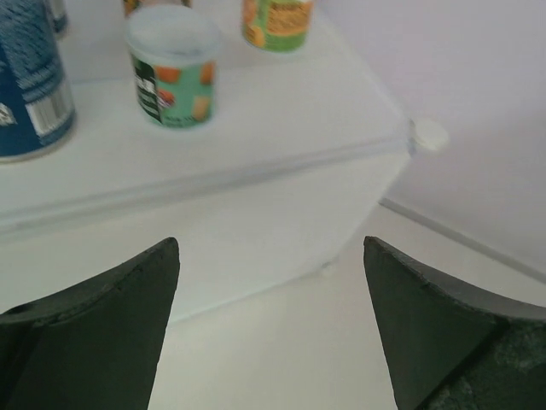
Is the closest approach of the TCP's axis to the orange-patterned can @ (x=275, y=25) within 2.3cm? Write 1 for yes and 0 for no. 1
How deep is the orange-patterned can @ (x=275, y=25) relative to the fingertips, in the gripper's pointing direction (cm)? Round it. 27cm
